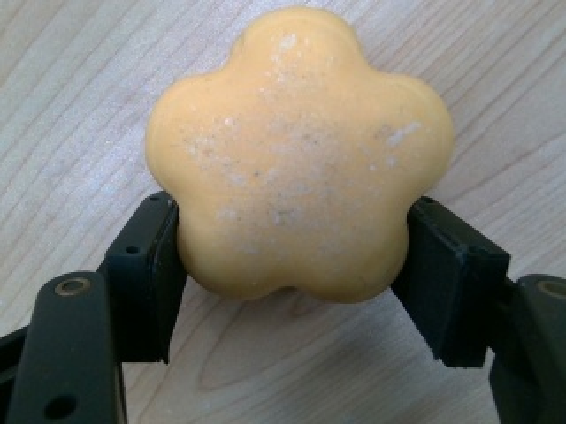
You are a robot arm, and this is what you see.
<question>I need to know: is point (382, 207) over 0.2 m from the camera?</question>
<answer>no</answer>
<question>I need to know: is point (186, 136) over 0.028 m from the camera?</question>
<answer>yes</answer>
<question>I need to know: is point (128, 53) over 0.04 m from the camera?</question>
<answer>yes</answer>
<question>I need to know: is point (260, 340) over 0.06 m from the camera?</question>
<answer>yes</answer>
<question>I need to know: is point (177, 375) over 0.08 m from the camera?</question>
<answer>yes</answer>
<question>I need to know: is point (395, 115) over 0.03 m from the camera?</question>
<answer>yes</answer>
